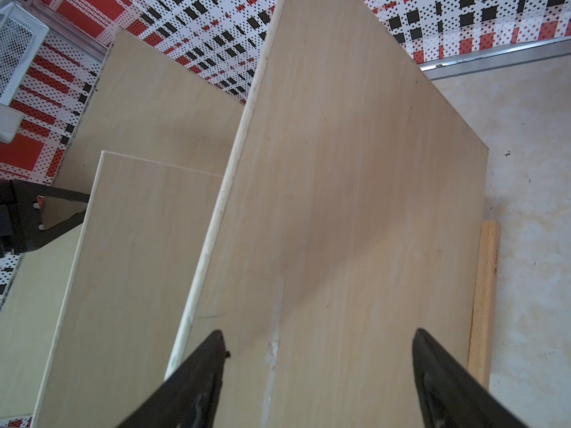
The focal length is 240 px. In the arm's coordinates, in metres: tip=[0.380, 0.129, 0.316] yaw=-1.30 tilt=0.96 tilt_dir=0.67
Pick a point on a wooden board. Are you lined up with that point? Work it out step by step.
Wooden board: at (152, 201)
Going straight down, the gripper lands at: (381, 333)
Gap right in the image: about -0.222 m
Gap up in the image: about 0.118 m
Image right, in the arm's axes = (cos(yaw), sin(yaw)) = (cos(-1.30), sin(-1.30)) = (0.267, -0.964)
Image up, in the arm's axes = (-sin(yaw), cos(yaw)) = (0.964, 0.267)
Move = gap right * image right + gap up * image up = -0.222 * (0.267, -0.964) + 0.118 * (0.964, 0.267) = (0.054, 0.246) m
Goal = tip + move = (0.380, 0.129) + (0.054, 0.246) = (0.434, 0.375) m
Length of the move = sqrt(0.054^2 + 0.246^2) = 0.252 m
Lined up (within 0.02 m)? 0.252 >= 0.02, so no
